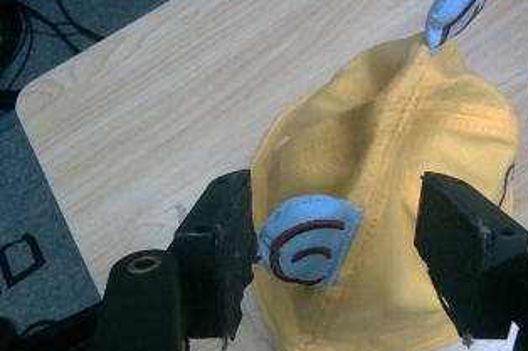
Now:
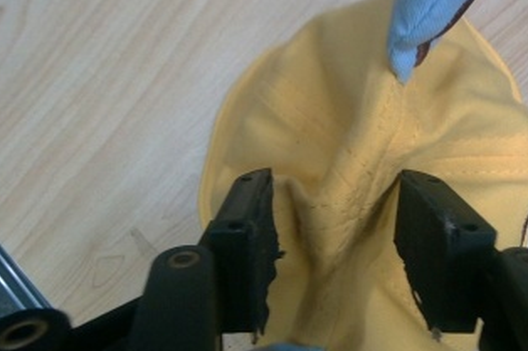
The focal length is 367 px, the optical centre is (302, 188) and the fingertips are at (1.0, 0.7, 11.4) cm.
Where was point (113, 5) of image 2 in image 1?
[210, 46]
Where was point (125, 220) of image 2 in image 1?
[173, 195]
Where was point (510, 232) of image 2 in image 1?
[493, 176]
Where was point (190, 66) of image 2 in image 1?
[257, 92]
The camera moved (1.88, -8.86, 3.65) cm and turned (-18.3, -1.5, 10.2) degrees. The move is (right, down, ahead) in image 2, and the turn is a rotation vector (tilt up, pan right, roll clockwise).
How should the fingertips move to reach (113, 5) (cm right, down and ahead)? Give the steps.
In image 1: (210, 46)
Lens distortion: small
With the camera's turn undone = (210, 46) rotated by (18.3, 1.5, -10.2) degrees = (163, -88)
Parallax in y = -88 − 5 = -93 px
Pixels from centre = -88 − 188 = -276 px
Depth = (focal length × move down − pixels from centre × move ahead) / parallax = (367 × (-8.86) − (-276) × 3.65) / (-93) = (-3251.62 − (-1007.4)) / (-93) = -2244.22 / (-93) = 24.1 cm
Right of the camera ≈ -12.6 cm
Down from the camera ≈ -12.2 cm
Offset = (right, down, depth) − fingertips = (-12.6, -12.2, 24.1) − (1.0, 0.7, 11.4) = (-13.6, -12.9, 12.7) cm
Would the fingertips close on that exact spot? no
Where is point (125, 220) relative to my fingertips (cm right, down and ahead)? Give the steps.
In image 1: (173, 195)
Lens distortion: small
With the camera's turn undone = (173, 195) rotated by (18.3, 1.5, -10.2) degrees = (172, 99)
Parallax in y = 99 − 220 = -121 px
Pixels from centre = 99 − 188 = -89 px
Depth = (focal length × move down − pixels from centre × move ahead) / parallax = (367 × (-8.86) − (-89) × 3.65) / (-121) = (-3251.62 − (-324.85)) / (-121) = -2926.77 / (-121) = 24.2 cm
Right of the camera = (x − centre x) × depth / focal length = (125 − 302) × 24.2 / 367 = -11.7 cm
Down from the camera = (y − centre y) × depth / focal length = (220 − 188) × 24.2 / 367 = 2.1 cm
Offset = (right, down, depth) − fingertips = (-11.7, 2.1, 24.2) − (1.0, 0.7, 11.4) = (-12.7, 1.4, 12.8) cm
Would the fingertips close on that exact spot? no
